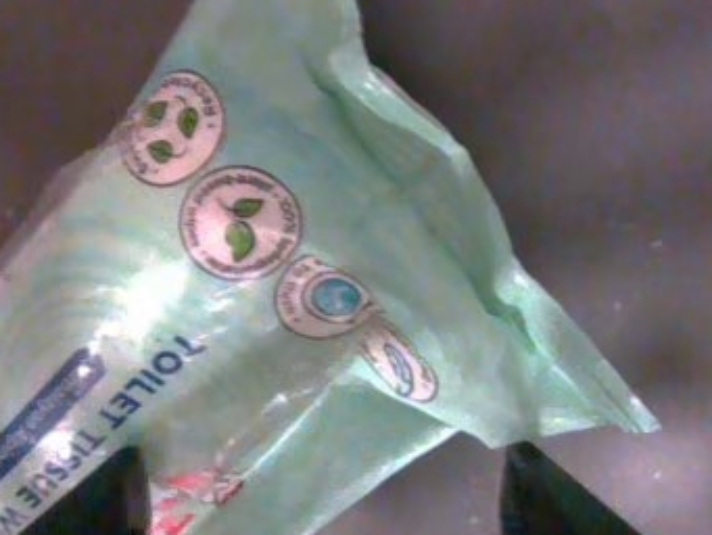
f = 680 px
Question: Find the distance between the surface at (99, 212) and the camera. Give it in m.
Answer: 0.089 m.

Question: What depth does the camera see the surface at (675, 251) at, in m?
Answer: 0.107 m.

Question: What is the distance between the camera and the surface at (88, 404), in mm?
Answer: 92 mm.

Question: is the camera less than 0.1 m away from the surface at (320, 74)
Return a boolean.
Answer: True

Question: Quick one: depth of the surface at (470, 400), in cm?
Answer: 9.1 cm.

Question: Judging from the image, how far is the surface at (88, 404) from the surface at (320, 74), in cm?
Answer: 5.5 cm.

